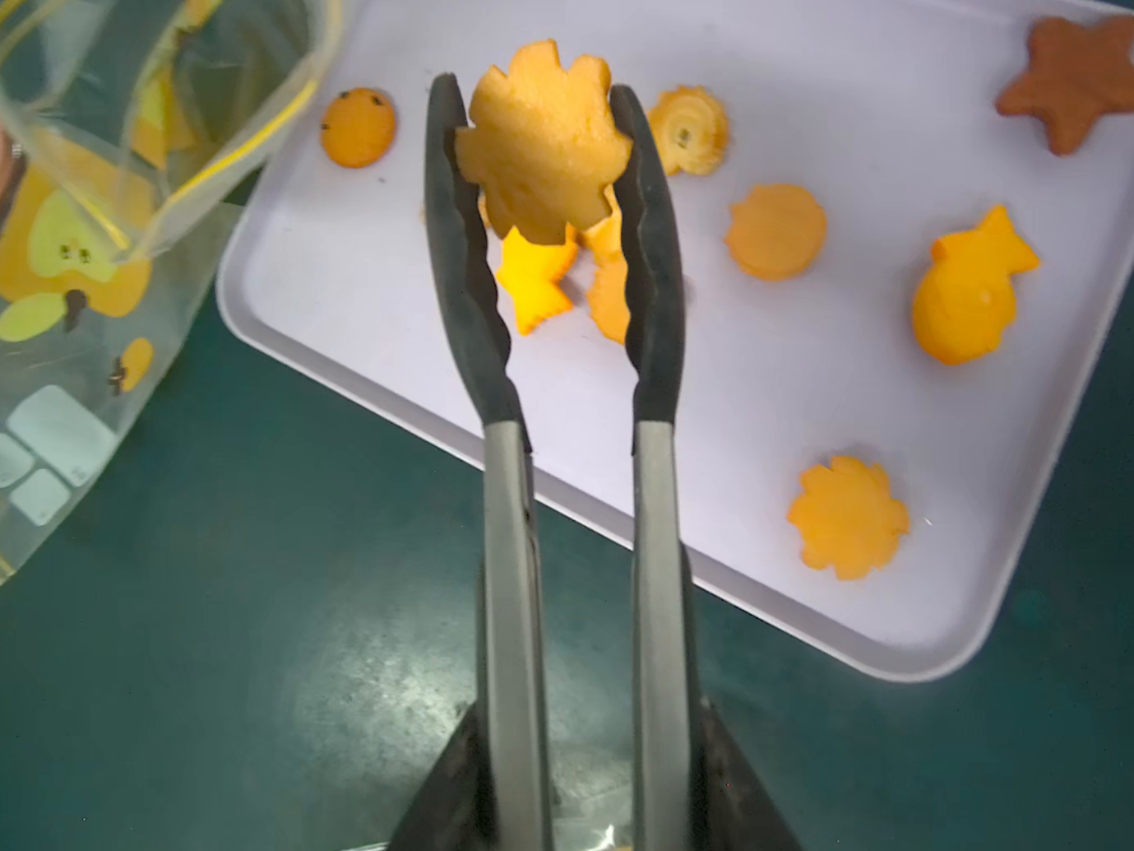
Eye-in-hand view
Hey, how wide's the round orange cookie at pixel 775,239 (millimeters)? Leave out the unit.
41
